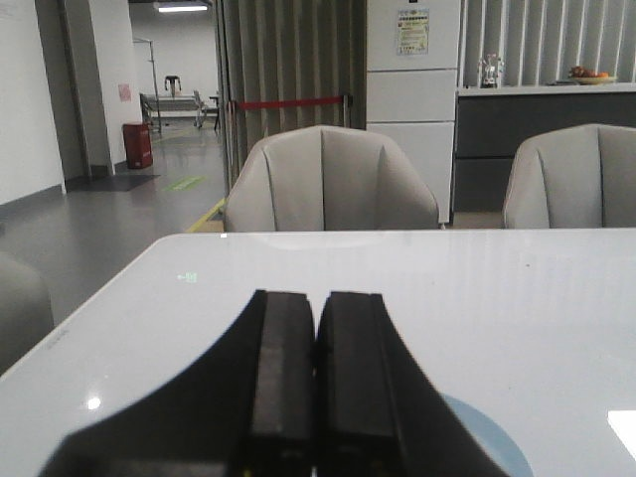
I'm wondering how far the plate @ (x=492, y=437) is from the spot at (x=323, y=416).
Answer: 34.3 cm
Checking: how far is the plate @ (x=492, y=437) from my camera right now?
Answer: 36.5 cm
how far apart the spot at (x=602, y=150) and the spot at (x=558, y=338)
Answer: 72.4 cm
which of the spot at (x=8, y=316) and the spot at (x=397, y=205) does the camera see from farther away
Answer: the spot at (x=397, y=205)
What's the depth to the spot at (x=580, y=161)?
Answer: 107.4 cm
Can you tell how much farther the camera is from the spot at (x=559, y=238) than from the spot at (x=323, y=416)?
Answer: 77.1 cm
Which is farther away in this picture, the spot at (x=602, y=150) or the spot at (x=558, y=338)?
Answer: the spot at (x=602, y=150)
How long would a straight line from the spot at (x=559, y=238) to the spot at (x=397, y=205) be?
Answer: 36.8 cm
